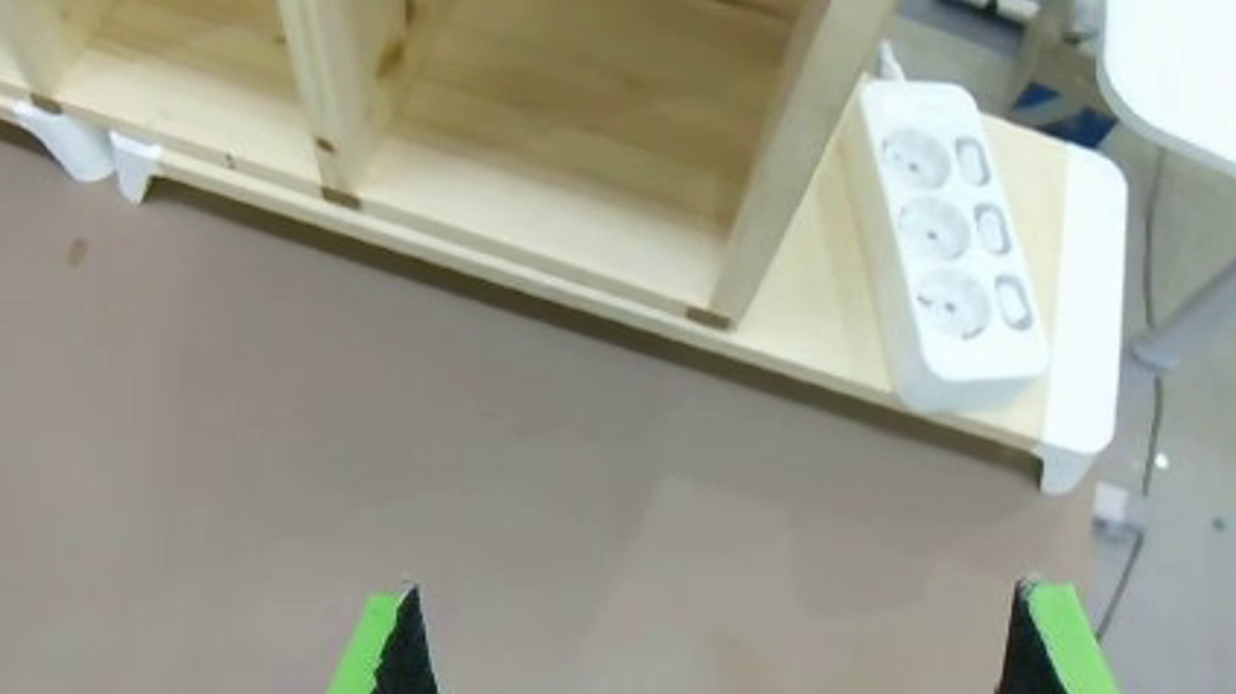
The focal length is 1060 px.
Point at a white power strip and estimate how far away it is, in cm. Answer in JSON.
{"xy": [960, 316], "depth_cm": 49.7}
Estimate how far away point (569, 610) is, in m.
0.492
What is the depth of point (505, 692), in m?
0.471
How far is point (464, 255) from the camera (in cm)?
50.9
